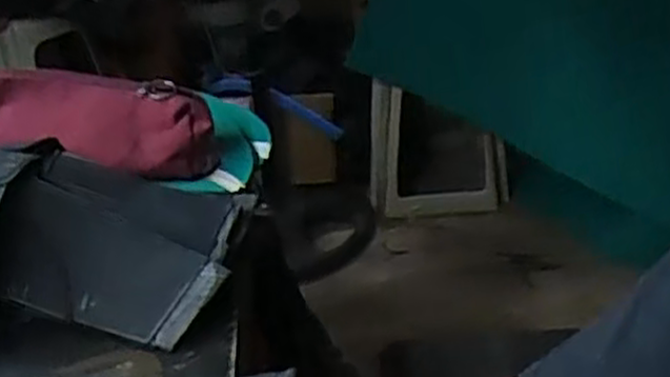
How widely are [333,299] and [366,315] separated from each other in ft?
0.268

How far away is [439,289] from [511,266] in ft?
0.554

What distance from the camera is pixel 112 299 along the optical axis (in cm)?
56.1

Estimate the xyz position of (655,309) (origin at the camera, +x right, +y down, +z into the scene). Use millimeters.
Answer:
(100, 38, 255)

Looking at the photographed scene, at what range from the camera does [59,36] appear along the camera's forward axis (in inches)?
80.98

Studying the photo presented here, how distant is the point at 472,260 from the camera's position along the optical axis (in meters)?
1.845

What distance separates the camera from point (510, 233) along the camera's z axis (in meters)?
1.917

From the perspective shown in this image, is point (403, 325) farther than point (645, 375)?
Yes

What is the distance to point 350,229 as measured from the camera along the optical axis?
1978 mm

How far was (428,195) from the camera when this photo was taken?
6.558 feet

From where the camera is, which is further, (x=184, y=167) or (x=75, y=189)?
(x=184, y=167)

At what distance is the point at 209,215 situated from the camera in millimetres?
605

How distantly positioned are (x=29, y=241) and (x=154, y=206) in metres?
0.088

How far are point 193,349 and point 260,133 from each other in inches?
11.95

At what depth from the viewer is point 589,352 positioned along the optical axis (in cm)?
27.5

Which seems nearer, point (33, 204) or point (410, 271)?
point (33, 204)

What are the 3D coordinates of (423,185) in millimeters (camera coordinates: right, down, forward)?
(212, -5, 1979)

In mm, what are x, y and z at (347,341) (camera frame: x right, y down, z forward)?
(27, 332, 1763)

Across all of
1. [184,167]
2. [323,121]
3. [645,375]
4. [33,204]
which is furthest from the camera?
[323,121]

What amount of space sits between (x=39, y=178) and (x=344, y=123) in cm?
147.4

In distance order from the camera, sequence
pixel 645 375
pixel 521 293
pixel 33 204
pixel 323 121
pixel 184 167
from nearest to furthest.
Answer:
pixel 645 375 < pixel 33 204 < pixel 184 167 < pixel 521 293 < pixel 323 121

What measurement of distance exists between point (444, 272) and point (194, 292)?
1.313 meters

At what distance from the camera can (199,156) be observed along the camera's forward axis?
0.756 metres
